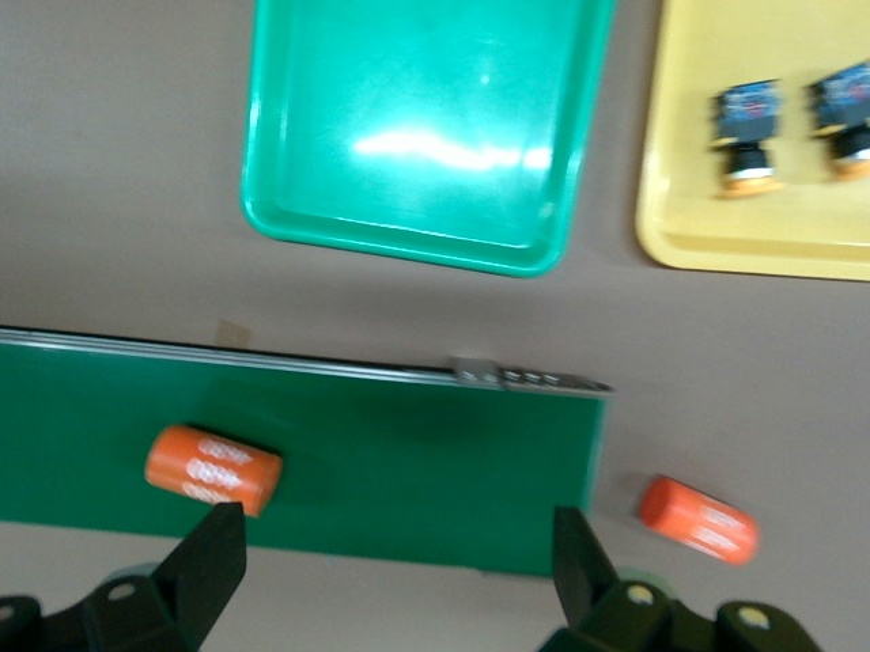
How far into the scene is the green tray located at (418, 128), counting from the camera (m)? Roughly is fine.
0.41 metres
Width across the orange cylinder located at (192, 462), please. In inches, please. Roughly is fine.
2 inches
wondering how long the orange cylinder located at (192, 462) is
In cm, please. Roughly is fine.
9 centimetres
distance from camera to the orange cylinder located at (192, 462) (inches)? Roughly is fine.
15 inches
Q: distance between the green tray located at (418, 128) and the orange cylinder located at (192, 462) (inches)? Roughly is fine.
12 inches
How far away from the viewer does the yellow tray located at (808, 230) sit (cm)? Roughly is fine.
41 centimetres
